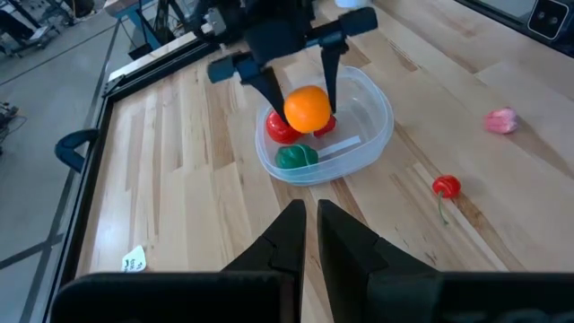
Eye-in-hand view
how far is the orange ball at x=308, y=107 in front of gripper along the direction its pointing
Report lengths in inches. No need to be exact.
9 inches.
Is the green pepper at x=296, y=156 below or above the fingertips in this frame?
Above.
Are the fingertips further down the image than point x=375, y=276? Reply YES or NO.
NO.
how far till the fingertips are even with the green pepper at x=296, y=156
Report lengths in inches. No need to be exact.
10 inches.
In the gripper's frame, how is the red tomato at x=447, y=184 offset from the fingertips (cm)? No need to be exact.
15 centimetres right, 6 centimetres down, 17 centimetres forward.
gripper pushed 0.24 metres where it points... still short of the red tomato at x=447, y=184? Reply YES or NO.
NO.
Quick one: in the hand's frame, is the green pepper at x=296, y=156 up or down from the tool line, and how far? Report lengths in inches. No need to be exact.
2 inches down.
